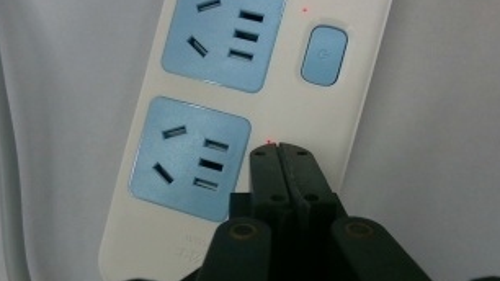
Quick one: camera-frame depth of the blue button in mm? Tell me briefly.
Roughly 112 mm.
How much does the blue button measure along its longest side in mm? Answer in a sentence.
I'd guess 18 mm.
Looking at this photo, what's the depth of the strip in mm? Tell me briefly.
112 mm or so.
